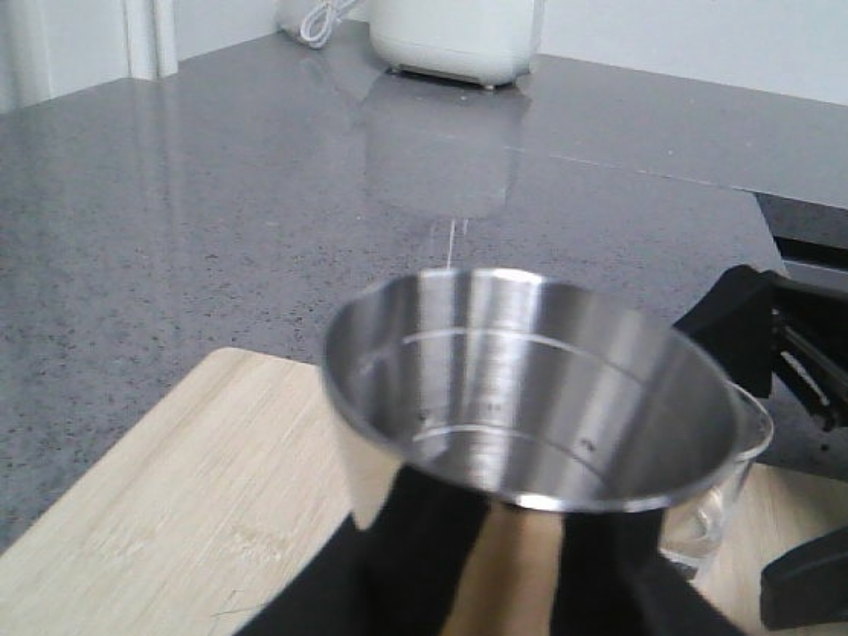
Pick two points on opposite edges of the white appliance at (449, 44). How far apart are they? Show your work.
Physical size ≈ 20.2 cm
Endpoints: (371, 44), (537, 44)
Apparent size = 537 - 371 = 166 px
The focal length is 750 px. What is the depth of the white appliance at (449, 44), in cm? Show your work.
Distance from the camera = focal length · physical size / apparent size = 750 · 20.2 / 166 = 91.3 cm
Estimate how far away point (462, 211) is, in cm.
56.6
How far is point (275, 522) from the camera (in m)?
0.25
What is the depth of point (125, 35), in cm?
73.7
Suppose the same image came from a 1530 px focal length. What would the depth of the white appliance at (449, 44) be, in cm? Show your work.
Distance from the camera = focal length · physical size / apparent size = 1530 · 20.2 / 166 = 186.2 cm
